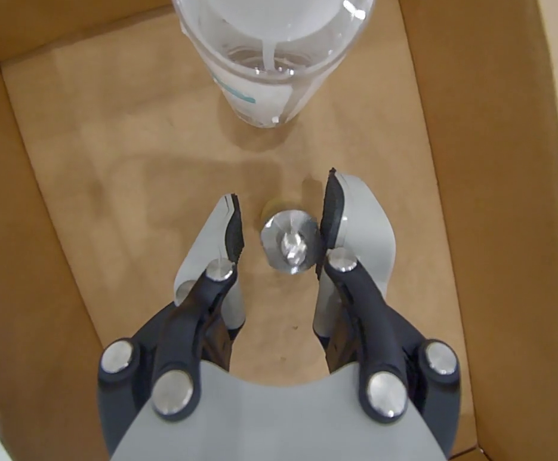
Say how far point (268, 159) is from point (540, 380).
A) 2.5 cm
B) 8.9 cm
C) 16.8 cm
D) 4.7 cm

C)

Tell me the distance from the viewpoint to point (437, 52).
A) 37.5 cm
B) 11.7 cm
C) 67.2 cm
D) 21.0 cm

B)

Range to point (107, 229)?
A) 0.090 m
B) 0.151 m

B)

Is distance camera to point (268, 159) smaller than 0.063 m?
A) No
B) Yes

A)

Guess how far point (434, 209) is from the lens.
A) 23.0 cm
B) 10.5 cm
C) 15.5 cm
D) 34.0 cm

C)

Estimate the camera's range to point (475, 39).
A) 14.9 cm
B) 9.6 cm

B)

